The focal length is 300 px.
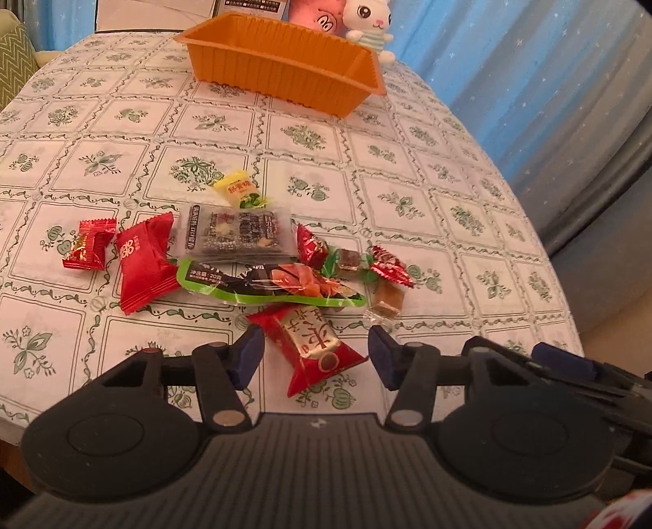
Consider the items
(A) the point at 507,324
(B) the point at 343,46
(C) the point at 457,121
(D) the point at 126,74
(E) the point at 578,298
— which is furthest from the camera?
(E) the point at 578,298

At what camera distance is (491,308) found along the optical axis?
10.55 inches

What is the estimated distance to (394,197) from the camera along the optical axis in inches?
12.27

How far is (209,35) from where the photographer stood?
335 millimetres

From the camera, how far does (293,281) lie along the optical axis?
0.176 m

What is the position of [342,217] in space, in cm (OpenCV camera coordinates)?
(2.1, -3.6, 27.1)

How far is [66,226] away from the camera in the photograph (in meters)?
0.177

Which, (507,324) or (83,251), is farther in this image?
(507,324)

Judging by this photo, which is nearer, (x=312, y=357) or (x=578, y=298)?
(x=312, y=357)

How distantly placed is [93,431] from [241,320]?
0.146m

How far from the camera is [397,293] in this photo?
22.8cm

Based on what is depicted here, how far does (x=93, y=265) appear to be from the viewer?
0.521 feet

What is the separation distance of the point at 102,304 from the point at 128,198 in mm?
94

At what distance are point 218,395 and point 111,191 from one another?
223mm

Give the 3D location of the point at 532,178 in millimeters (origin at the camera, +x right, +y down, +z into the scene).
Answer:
(859, -315, 967)

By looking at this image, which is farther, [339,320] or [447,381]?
[339,320]

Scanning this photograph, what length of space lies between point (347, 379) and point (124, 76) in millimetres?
459

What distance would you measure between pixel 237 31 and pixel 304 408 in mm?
552

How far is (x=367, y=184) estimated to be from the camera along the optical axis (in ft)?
1.016

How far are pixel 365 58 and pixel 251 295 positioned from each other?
0.458 meters

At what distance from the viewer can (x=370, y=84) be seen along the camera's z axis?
0.362 metres

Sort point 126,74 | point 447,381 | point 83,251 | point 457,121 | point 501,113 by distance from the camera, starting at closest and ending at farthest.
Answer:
point 447,381 → point 83,251 → point 126,74 → point 457,121 → point 501,113

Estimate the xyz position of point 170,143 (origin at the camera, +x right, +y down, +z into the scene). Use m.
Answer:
(-0.145, -0.113, 0.260)
